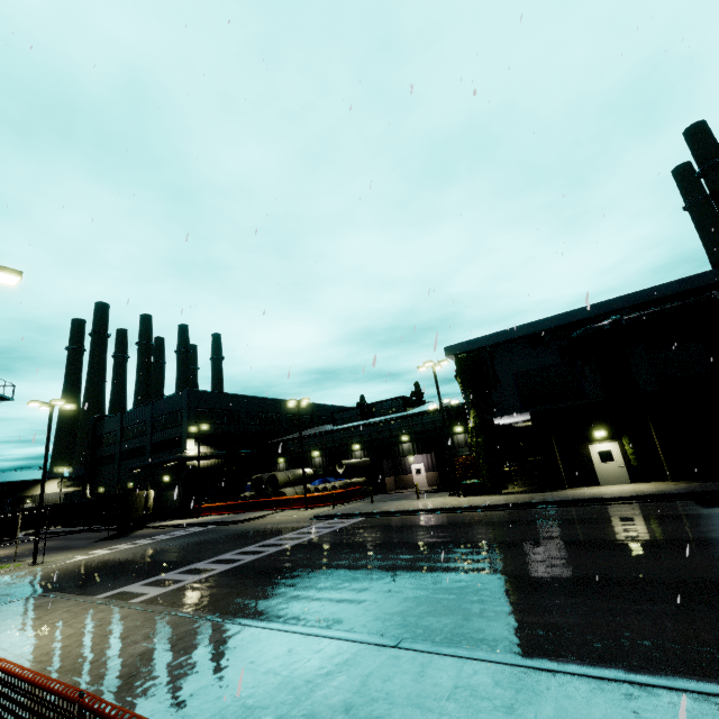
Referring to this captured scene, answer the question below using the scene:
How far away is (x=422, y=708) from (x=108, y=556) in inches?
986

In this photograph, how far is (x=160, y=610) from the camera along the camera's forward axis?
9570 millimetres

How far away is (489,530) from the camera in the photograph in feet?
49.1

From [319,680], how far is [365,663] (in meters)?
0.76

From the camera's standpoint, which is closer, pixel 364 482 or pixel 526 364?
pixel 526 364

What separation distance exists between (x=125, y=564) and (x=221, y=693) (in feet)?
57.5

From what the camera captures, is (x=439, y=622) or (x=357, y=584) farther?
(x=357, y=584)

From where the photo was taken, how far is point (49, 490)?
67.5 m

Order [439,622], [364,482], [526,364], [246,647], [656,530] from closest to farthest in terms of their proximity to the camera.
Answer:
[246,647] → [439,622] → [656,530] → [526,364] → [364,482]

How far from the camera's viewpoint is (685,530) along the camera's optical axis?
11266 mm

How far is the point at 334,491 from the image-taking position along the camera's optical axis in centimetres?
3278

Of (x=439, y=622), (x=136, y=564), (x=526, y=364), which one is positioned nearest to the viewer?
(x=439, y=622)

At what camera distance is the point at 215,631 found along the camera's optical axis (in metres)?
7.74

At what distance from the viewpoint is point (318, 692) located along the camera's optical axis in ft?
16.8

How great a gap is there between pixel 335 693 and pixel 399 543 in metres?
10.5

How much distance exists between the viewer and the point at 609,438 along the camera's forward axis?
2155 centimetres

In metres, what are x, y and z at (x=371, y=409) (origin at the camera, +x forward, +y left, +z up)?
(44.59, -1.46, -6.20)

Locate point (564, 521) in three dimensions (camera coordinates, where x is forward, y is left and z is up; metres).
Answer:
(14.73, -8.40, -6.65)

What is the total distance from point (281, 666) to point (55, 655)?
18.3 ft

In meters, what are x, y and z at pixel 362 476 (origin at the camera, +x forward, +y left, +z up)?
(40.25, -0.31, -13.14)

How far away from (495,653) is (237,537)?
20.8 m

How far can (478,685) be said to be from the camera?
479 cm

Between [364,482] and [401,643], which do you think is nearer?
[401,643]
